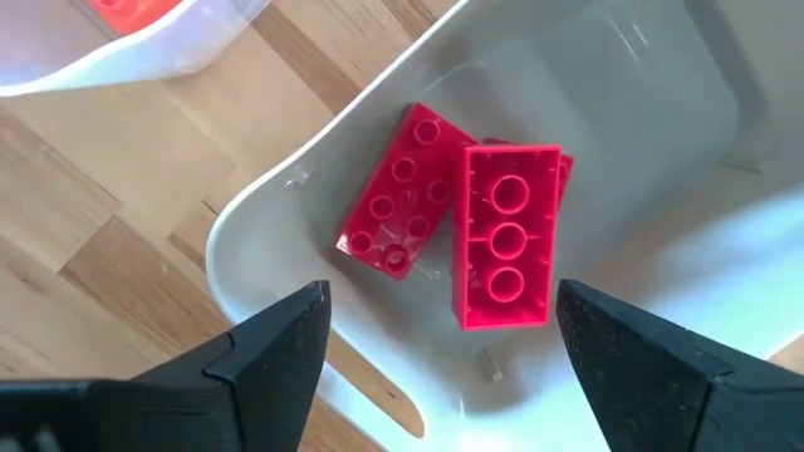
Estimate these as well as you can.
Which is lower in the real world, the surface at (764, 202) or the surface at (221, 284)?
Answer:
The surface at (764, 202) is lower.
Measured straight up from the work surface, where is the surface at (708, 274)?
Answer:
Its height is 4.7 cm.
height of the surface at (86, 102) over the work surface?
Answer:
Its height is 0.0 cm.
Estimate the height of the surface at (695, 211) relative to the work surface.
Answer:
It's 1.6 cm up.
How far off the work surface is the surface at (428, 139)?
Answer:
Its height is 2.6 cm.
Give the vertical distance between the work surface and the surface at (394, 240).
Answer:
It's 2.5 cm up.
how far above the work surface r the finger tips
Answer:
The drop is 7.9 cm.
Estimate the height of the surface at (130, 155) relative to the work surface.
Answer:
It's 0.0 cm up.
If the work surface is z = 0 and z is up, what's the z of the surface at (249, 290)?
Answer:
It's 7.4 cm up.
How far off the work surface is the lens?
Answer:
It's 17.8 cm up.
